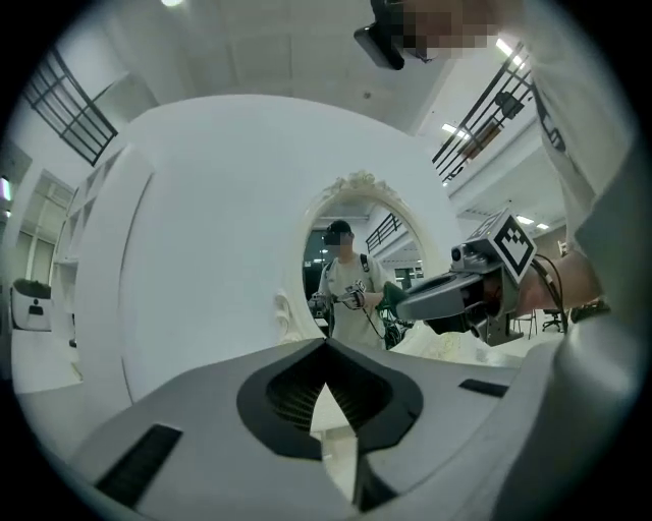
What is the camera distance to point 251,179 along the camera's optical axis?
21.85 inches

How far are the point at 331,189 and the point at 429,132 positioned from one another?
5.41 meters

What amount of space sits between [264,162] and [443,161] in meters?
3.91

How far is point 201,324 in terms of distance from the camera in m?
0.42

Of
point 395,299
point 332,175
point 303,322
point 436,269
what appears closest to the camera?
point 395,299

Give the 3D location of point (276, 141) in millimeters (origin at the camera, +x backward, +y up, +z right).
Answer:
(-621, 573, -240)

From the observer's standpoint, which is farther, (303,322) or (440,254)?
(440,254)

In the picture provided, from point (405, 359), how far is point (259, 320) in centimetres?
46.7

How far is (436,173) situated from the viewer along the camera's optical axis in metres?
0.70

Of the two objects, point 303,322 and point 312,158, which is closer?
point 303,322

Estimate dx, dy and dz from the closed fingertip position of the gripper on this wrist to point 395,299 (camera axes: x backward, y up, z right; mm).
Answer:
(-64, 5, 76)

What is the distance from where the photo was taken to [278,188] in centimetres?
55.0

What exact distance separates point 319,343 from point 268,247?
1.456ft

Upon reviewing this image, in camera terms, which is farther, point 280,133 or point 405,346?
point 280,133

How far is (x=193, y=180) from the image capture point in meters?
0.54

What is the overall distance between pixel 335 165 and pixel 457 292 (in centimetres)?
65.8

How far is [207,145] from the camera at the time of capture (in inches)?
23.67

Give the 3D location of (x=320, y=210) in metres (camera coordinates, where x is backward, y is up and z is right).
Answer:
(-0.513, 0.170, -0.020)

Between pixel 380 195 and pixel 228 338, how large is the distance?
74.1 centimetres

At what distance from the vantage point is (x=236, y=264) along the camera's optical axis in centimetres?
47.2

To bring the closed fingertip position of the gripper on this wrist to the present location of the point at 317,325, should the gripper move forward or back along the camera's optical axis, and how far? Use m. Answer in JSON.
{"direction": "forward", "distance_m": 0.321}

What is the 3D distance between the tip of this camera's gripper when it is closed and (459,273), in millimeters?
180

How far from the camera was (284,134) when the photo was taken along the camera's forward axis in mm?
639

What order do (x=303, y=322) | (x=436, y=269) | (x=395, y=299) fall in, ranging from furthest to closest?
(x=436, y=269) > (x=303, y=322) > (x=395, y=299)

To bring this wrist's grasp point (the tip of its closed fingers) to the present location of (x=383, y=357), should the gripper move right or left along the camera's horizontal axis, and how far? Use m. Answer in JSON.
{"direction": "right", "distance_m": 0.024}

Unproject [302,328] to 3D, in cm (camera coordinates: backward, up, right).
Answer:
(-41.1, -19.5, -6.8)

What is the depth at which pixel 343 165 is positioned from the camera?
24.07 inches
